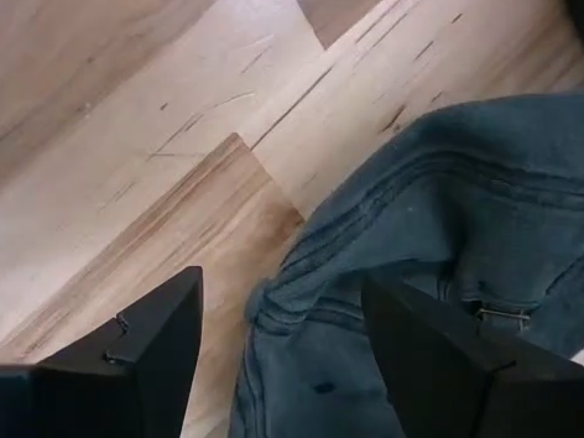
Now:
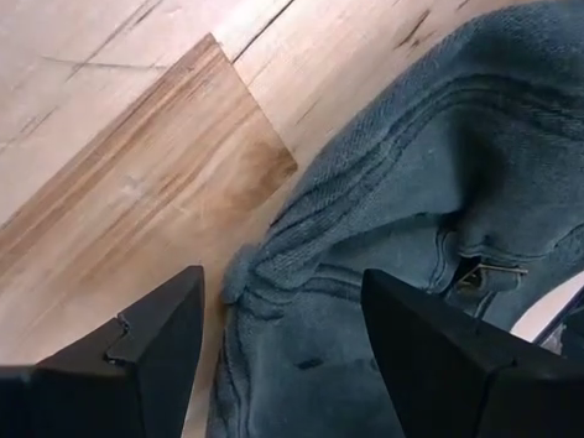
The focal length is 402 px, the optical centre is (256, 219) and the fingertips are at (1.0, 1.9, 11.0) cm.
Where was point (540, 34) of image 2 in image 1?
[474, 124]
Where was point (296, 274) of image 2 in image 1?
[298, 301]
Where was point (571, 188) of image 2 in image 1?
[534, 240]
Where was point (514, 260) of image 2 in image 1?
[509, 305]
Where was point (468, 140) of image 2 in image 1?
[445, 201]
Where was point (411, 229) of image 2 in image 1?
[409, 274]
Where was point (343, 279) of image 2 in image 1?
[347, 312]
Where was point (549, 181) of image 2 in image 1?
[513, 234]
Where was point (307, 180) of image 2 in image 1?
[305, 230]
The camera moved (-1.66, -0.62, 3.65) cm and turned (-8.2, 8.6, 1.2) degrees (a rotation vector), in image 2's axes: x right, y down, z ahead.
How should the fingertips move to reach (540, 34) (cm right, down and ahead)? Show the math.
Match in image 1: (474, 124)
Lens distortion: small
Without the rotation = (474, 124) rotated by (8.2, -8.6, -1.2) degrees = (406, 65)
Shift in x = 406 - 540 = -134 px
Pixels from centre = 406 - 256 = 150 px
Depth = (focal length · move right - pixels from centre · move ahead) / shift = (402 · (-1.66) - 150 · 3.65) / (-134) = (-667.32 - 547.5) / (-134) = -1214.82 / (-134) = 9.1 cm
Right of the camera = (x - centre x) · depth / focal length = (540 - 256) · 9.1 / 402 = 6.4 cm
Down from the camera = (y - centre y) · depth / focal length = (34 - 219) · 9.1 / 402 = -4.2 cm
From the fingertips = (right, down, depth) - fingertips = (6.4, -4.2, 9.1) - (1.0, 1.9, 11.0) = (5.4, -6.1, -1.9) cm
Is that point where the fingertips would close? no
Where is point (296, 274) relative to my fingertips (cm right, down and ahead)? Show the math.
Match in image 1: (298, 301)
Lens distortion: small
Without the rotation = (298, 301) rotated by (8.2, -8.6, -1.2) degrees = (238, 242)
Shift in x = 238 - 296 = -58 px
Pixels from centre = 238 - 256 = -18 px
Depth = (focal length · move right - pixels from centre · move ahead) / shift = (402 · (-1.66) - (-18) · 3.65) / (-58) = (-667.32 - (-65.7)) / (-58) = -601.62 / (-58) = 10.4 cm
Right of the camera = (x - centre x) · depth / focal length = (296 - 256) · 10.4 / 402 = 1.0 cm
Down from the camera = (y - centre y) · depth / focal length = (274 - 219) · 10.4 / 402 = 1.4 cm
From the fingertips = (right, down, depth) - fingertips = (1.0, 1.4, 10.4) - (1.0, 1.9, 11.0) = (0.0, -0.5, -0.6) cm
Is that point where the fingertips would close? yes
